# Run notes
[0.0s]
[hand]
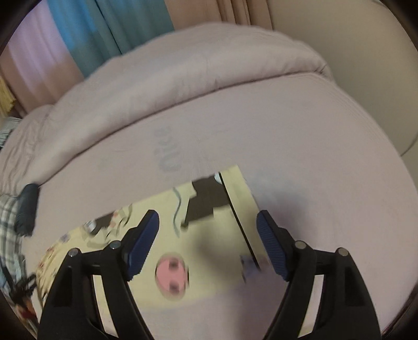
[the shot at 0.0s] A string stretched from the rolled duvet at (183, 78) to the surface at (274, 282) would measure 17 inches.
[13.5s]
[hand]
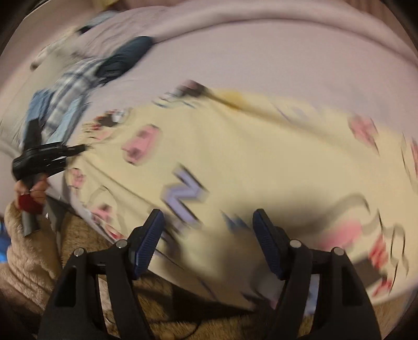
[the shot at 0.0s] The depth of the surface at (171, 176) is 11 inches.
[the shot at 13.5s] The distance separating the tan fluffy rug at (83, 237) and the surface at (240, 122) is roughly 14 inches.
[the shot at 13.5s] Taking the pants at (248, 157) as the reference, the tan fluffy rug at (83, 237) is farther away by 3 inches.
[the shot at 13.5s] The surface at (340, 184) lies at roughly 4 inches from the camera.
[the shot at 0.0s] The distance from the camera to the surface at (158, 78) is 14 inches.
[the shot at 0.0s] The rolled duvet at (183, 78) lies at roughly 13 inches from the camera.
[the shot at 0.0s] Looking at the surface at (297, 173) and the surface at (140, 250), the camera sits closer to the surface at (140, 250).
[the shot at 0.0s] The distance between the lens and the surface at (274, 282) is 6 inches.
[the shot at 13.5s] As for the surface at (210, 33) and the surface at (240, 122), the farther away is the surface at (210, 33).
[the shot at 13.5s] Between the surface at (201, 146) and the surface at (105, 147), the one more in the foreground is the surface at (201, 146).
